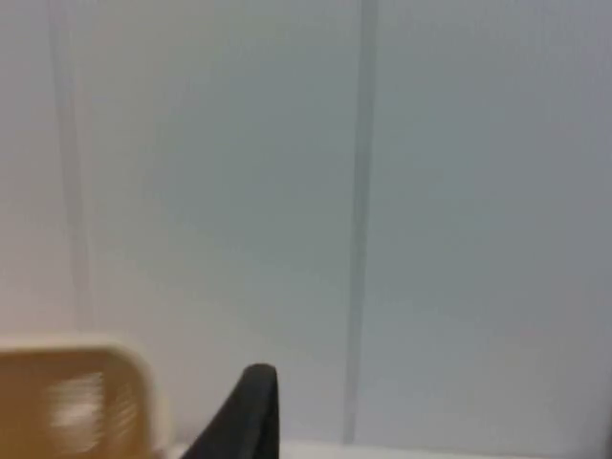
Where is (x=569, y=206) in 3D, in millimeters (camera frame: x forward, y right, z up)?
(780, 351, 53)

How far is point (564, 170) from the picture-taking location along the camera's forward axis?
0.764m

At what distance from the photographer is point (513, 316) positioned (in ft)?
2.749

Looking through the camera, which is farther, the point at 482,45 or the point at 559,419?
the point at 559,419

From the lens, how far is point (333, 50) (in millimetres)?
716

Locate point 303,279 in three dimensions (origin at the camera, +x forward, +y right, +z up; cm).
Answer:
(82.6, -0.2, -4.8)

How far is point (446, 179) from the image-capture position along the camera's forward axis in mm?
768

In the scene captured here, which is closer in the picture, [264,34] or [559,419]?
[264,34]

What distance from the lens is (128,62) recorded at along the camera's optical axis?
2.378 feet

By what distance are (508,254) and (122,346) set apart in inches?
20.26

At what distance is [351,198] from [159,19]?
1.066 ft

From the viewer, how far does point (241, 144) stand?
2.480ft

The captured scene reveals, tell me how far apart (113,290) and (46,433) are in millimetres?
256

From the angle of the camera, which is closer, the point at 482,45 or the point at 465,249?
the point at 482,45

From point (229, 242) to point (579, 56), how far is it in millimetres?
503

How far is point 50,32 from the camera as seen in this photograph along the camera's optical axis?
71.5cm

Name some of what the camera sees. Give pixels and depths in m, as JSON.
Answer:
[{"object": "amber lid", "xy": [67, 403], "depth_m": 0.619}]

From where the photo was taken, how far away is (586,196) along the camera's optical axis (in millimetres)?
777
